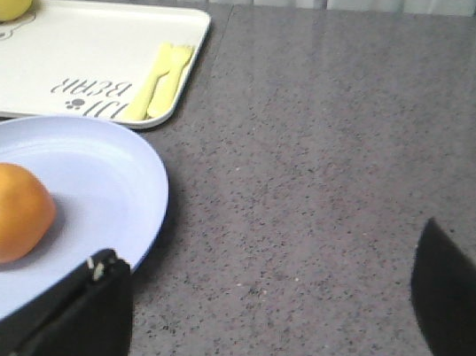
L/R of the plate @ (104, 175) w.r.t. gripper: Left.
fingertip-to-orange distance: 25.0 cm.
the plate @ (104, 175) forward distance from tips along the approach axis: 25.8 cm.
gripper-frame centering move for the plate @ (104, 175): 14.2 cm left, 8.0 cm down.
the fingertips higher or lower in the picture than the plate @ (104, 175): Lower.
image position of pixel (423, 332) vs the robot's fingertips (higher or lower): Lower.
